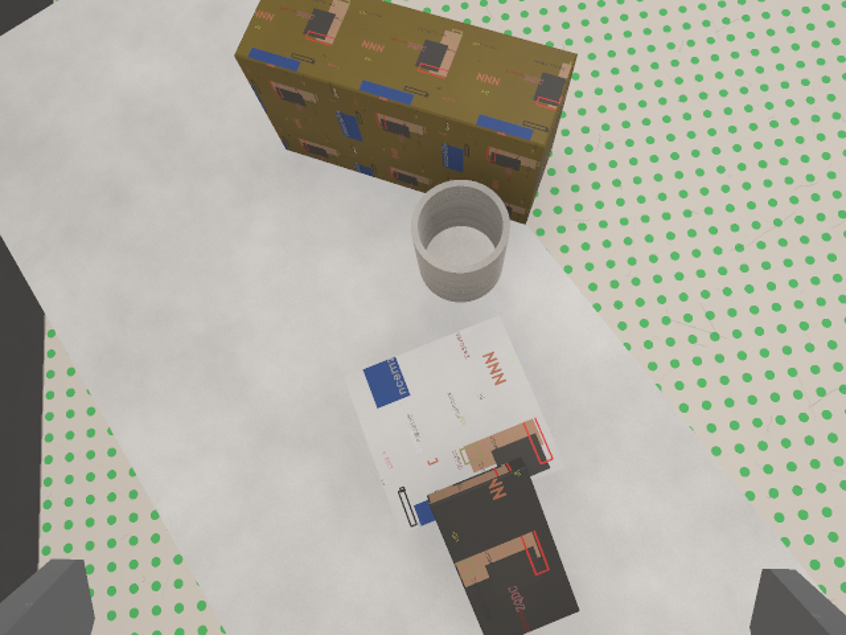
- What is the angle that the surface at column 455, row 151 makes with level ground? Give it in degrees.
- 90 degrees
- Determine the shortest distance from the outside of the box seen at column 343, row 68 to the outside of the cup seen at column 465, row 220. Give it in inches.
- 0.3 in
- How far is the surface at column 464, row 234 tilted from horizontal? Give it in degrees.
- 1 degree
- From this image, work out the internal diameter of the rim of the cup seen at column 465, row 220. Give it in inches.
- 1.5 in
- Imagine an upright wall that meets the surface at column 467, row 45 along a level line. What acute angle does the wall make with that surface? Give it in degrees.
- 90 degrees
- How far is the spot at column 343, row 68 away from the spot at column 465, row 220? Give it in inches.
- 4.0 in
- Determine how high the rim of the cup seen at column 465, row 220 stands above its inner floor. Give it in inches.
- 2.0 in
